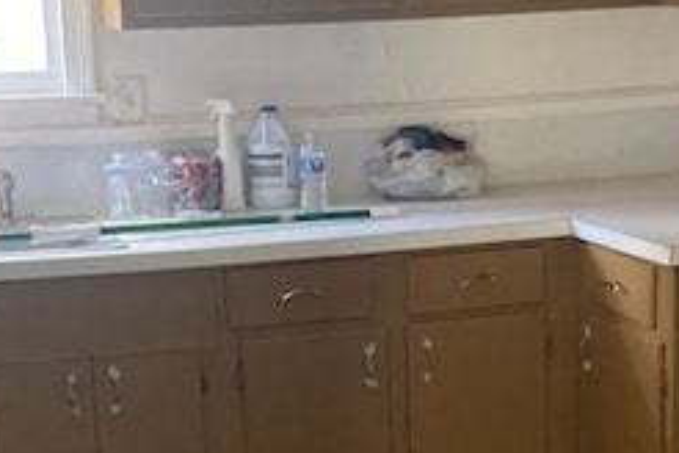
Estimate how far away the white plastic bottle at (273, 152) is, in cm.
402.3
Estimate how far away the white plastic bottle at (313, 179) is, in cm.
402.3
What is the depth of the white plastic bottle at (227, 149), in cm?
399.8
